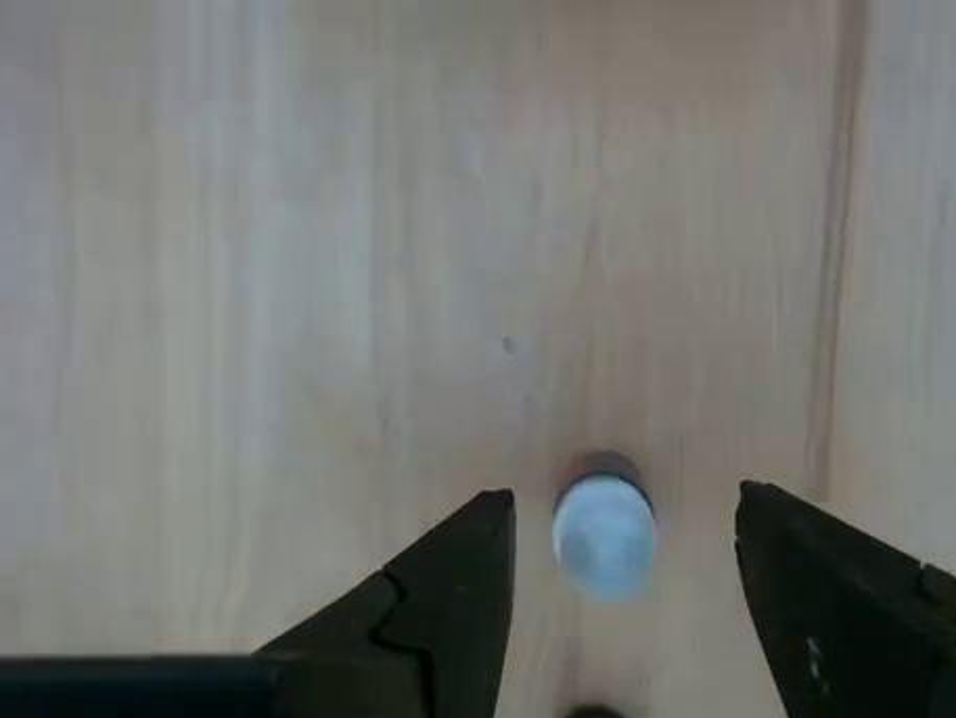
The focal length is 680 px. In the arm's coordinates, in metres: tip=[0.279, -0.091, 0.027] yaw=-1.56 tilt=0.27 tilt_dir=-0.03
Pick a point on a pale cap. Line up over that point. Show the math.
Pale cap: pixel (603, 530)
Going straight down, the gripper lands at: (614, 486)
Offset right in the image ≈ -0.002 m
Offset up in the image ≈ -0.007 m
Image right, in the arm's axes = (cos(yaw), sin(yaw)) = (cos(-1.56), sin(-1.56)) = (0.011, -1.000)
Image up, in the arm's axes = (-sin(yaw), cos(yaw)) = (1.000, 0.011)
Move = offset right · image right + offset up · image up = -0.002 · (0.011, -1.000) + (-0.007) · (1.000, 0.011) = (-0.007, 0.002) m
New position = tip + move = (0.279, -0.091) + (-0.007, 0.002) = (0.272, -0.089) m
Length of the move = √((-0.007)² + 0.002²) = 0.007 m
Lined up before moving (within 0.02 m)? 0.007 < 0.02, so yes
